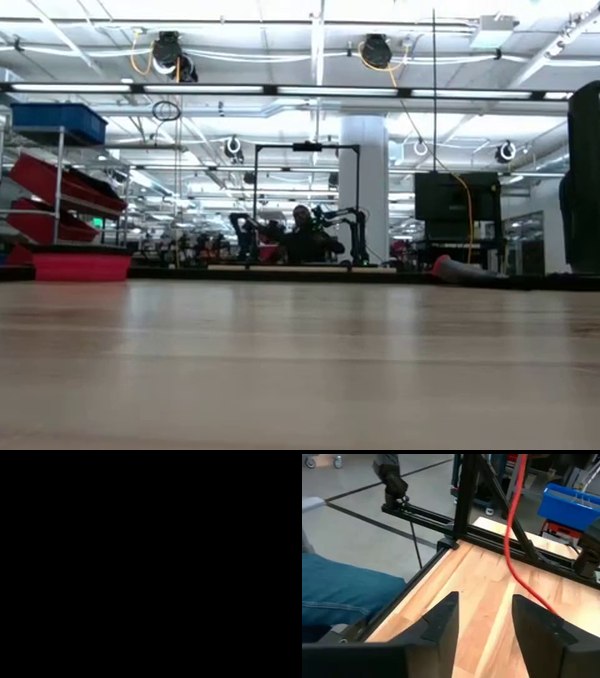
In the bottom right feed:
How far back from the lens is the spot at 350,487 in feet? No need to be exact. Tell me briefly. Answer: Roughly 9 feet from the viewpoint.
Checking: how far is the spot at 484,498 from the spot at 359,522 in feet? No need to be exact. Tell me briefly. Answer: Around 5 feet.
The spot at 390,560 and the spot at 484,498: how much farther off is the second one in feet? No need to be exact. Tell me briefly. Answer: By about 3 feet.
Camera distance of the spot at 347,484 in feet? No need to be exact. Tell me briefly. Answer: Maybe 9 feet.
How distant is the spot at 350,487 from the spot at 546,652 in feet? No need to be exact. Tell me briefly. Answer: Just about 10 feet.
What is the distance between the camera and the spot at 410,546 in feet? No need to be exact. Answer in a sentence. Answer: The depth is 6 feet.
Does the spot at 546,652 or the spot at 359,522 sit farther from the camera? Answer in a sentence. Answer: The spot at 359,522 is the more distant one.
